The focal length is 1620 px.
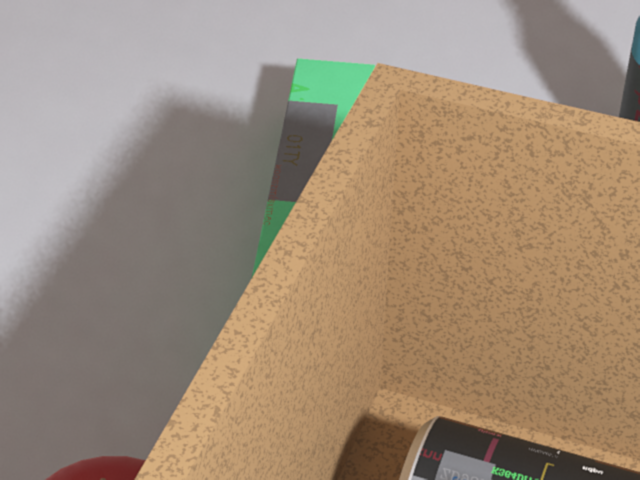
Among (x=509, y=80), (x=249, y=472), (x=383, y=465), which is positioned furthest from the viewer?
(x=509, y=80)

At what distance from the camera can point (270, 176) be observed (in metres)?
0.847

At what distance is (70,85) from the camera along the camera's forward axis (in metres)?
0.903

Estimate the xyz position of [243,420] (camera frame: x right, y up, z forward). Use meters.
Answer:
(-0.025, -0.058, 0.521)

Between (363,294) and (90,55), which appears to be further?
(90,55)

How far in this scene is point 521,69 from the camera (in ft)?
3.030

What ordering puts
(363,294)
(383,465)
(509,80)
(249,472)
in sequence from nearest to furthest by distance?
(249,472), (363,294), (383,465), (509,80)

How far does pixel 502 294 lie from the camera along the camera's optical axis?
26.36 inches

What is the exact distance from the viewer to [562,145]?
611mm

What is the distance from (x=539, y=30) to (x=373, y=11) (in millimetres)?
99

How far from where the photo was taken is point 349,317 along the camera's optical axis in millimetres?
634

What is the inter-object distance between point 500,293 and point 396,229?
5.1 cm

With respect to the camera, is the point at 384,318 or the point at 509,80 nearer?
the point at 384,318

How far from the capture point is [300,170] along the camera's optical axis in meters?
0.793

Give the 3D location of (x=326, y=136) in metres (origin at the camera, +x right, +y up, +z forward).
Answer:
(0.003, 0.052, 0.814)

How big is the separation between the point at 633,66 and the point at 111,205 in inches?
10.67

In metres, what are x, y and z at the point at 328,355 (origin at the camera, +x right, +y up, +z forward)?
(0.003, -0.044, 0.615)

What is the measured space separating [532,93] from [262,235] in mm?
224

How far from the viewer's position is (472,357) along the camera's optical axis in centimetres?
69.9

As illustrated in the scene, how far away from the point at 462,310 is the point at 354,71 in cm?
21.3

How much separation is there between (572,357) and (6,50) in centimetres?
41.0

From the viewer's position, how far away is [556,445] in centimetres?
70.9

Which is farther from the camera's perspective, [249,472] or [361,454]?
[361,454]
